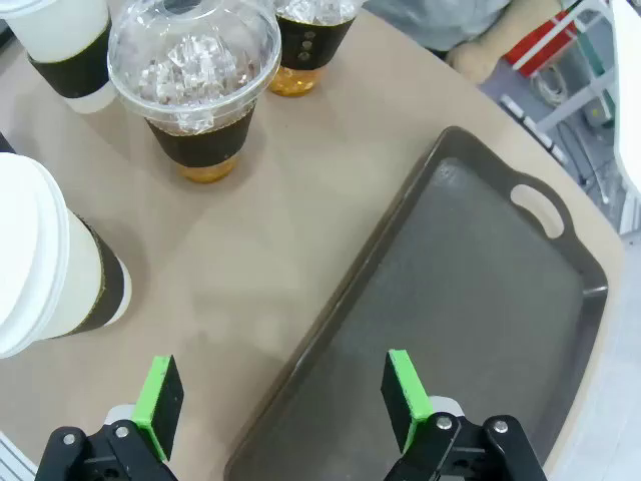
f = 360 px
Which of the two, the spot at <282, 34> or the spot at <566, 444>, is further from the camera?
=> the spot at <566, 444>
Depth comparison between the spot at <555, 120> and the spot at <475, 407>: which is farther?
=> the spot at <555, 120>
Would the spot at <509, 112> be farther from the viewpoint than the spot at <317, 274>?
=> yes
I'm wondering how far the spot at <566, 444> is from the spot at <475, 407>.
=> 0.169 m
